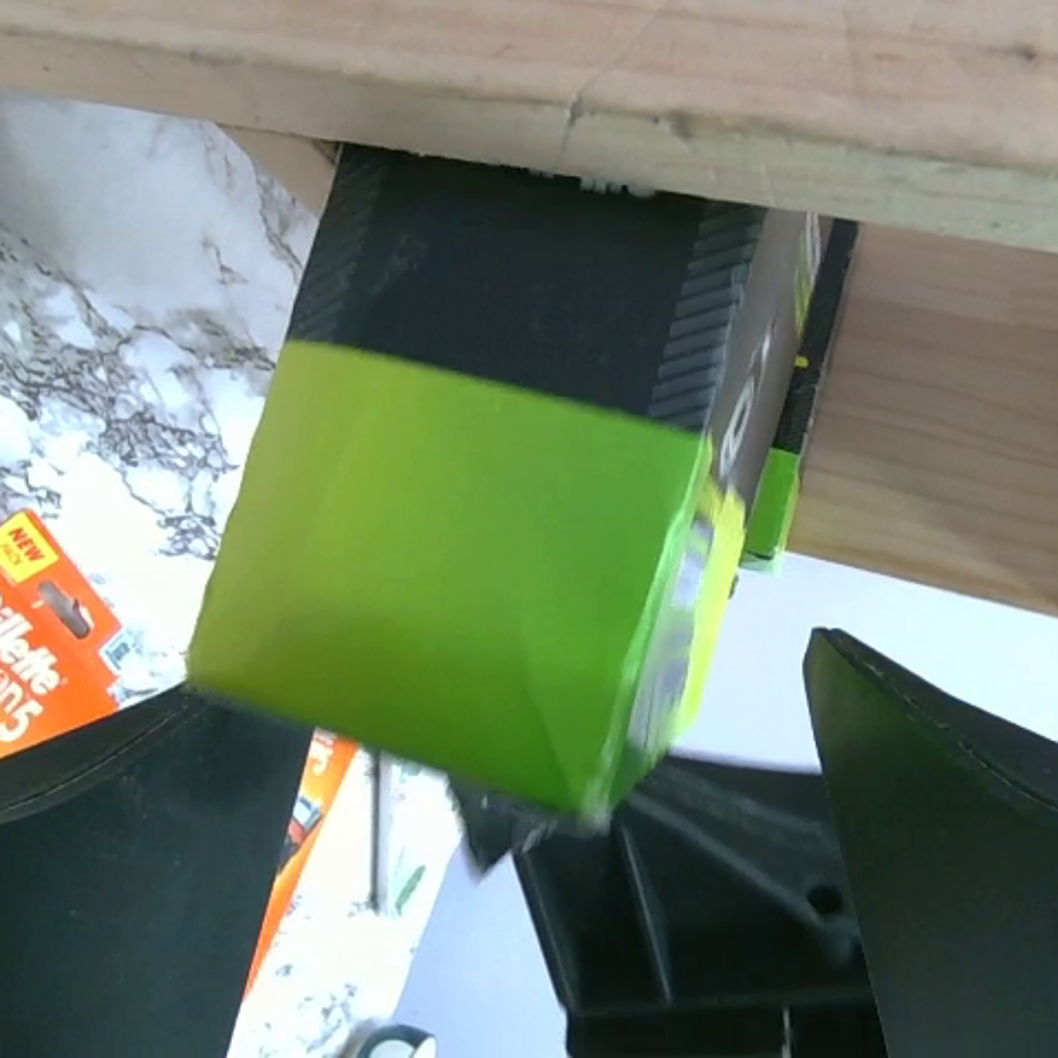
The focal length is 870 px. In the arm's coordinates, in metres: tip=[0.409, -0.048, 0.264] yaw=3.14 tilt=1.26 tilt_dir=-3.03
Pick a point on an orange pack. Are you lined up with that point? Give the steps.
Orange pack: at (3, 638)
Going straight down, the gripper lands: left of the image
Offset right in the image ≈ 0.030 m
Offset up in the image ≈ -0.116 m
Image right, in the arm's axes = (cos(yaw), sin(yaw)) = (cos(3.14), sin(3.14)) = (-1.000, 0.002)
Image up, in the arm's axes = (-sin(yaw), cos(yaw)) = (-0.002, -1.000)
Move = offset right · image right + offset up · image up = 0.030 · (-1.000, 0.002) + (-0.116) · (-0.002, -1.000) = (-0.030, 0.116) m
Goal = tip + move = (0.409, -0.048) + (-0.030, 0.116) = (0.379, 0.068) m
Length of the move = √((-0.030)² + 0.116²) = 0.120 m
Lined up (within 0.02 m)? 0.120 ≥ 0.02, so no
